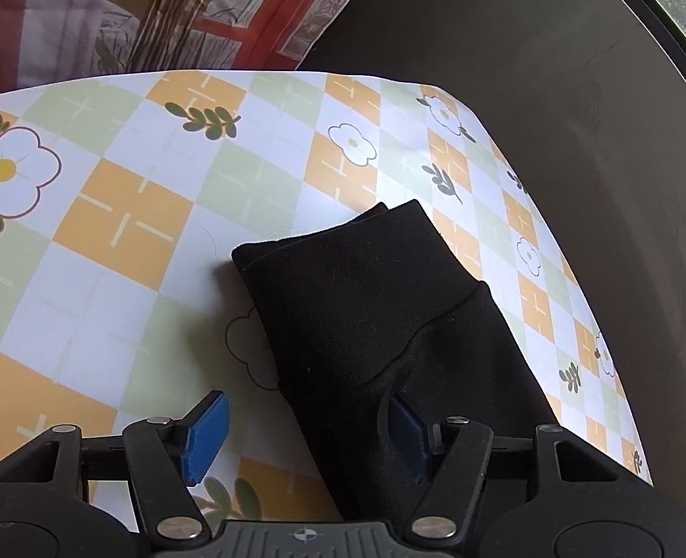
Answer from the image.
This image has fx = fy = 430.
how far away is the point at (527, 209) from the camera in this shot
[centimeters] Round it.

45

Tell which is farther away: the point at (427, 200) or the point at (72, 378).

point at (427, 200)

Given the point at (185, 111) and the point at (153, 313), return the one closer to the camera.

point at (153, 313)

depth from camera for the point at (125, 246)
[centimeters] Round it.

17

